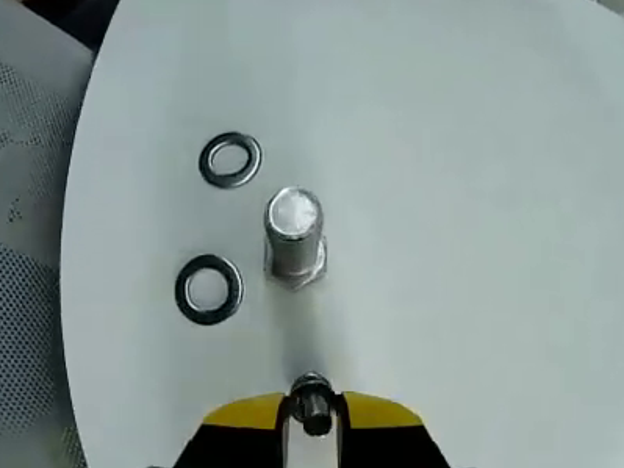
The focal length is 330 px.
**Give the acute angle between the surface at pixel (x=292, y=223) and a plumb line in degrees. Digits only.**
86

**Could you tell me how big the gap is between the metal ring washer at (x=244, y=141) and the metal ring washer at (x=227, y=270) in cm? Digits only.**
4

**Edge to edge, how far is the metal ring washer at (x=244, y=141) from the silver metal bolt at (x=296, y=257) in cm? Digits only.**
5

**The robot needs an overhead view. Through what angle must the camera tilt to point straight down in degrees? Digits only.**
18

